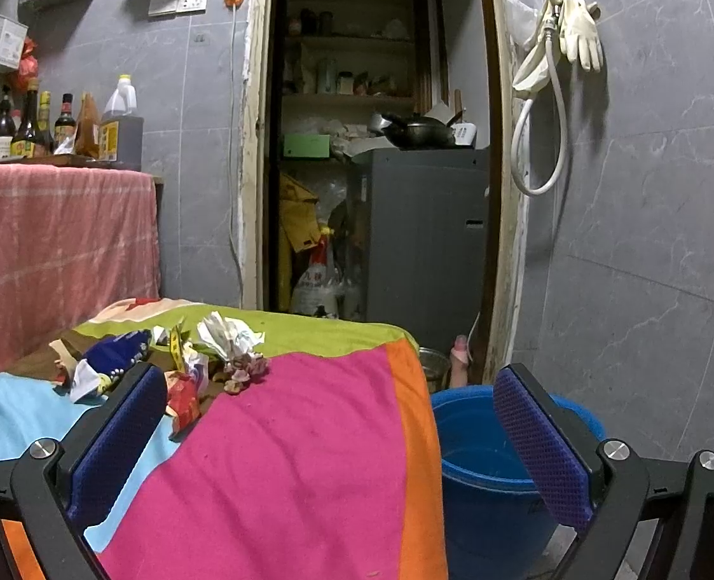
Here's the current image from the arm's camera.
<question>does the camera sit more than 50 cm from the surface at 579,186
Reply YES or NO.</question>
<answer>YES.</answer>
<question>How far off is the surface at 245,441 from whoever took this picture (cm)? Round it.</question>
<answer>Roughly 29 cm.</answer>
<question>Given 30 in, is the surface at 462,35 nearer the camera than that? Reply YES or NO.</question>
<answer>NO.</answer>
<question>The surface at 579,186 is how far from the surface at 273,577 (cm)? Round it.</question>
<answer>Somewhere around 102 cm.</answer>
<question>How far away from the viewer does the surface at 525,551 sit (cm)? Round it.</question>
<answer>Depth: 40 cm.</answer>
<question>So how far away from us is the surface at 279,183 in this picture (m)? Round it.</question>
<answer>Roughly 1.74 m.</answer>
